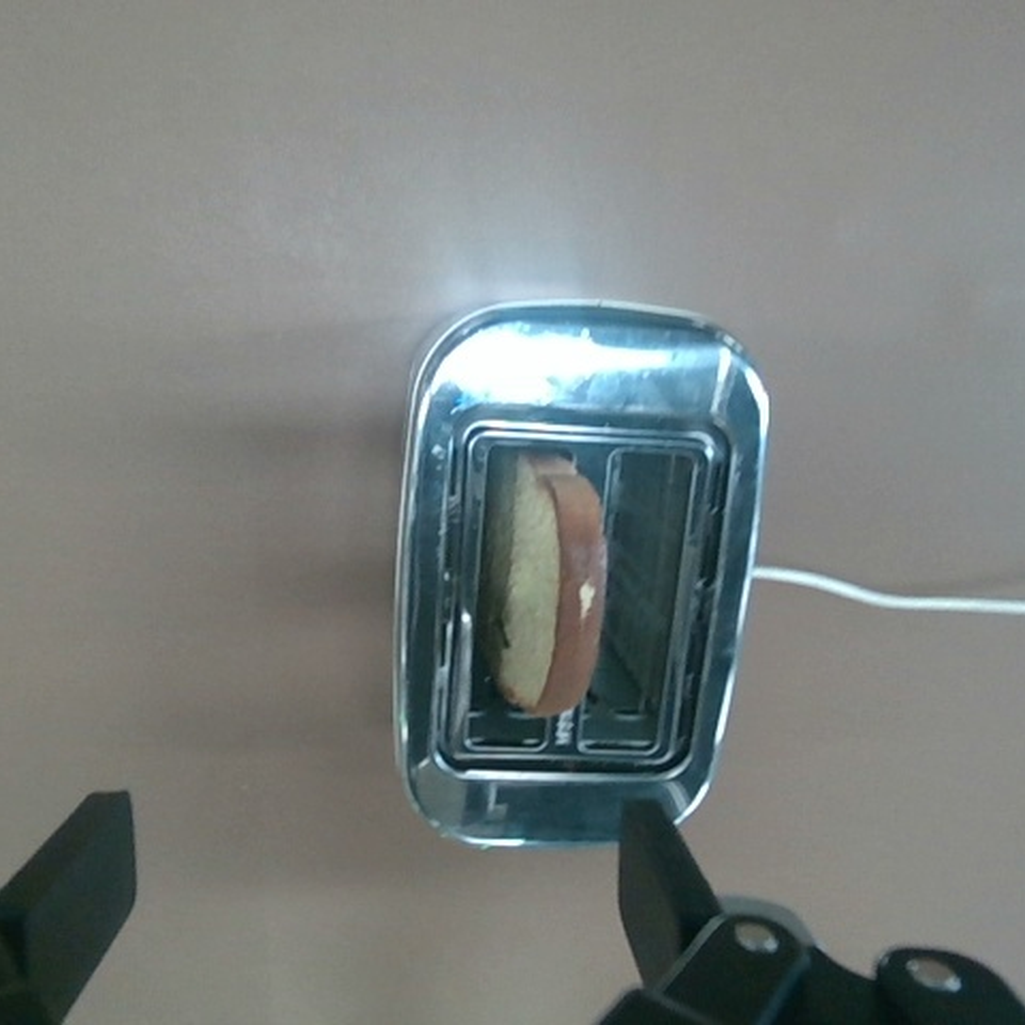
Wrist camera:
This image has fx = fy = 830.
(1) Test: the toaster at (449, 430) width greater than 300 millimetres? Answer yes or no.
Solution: no
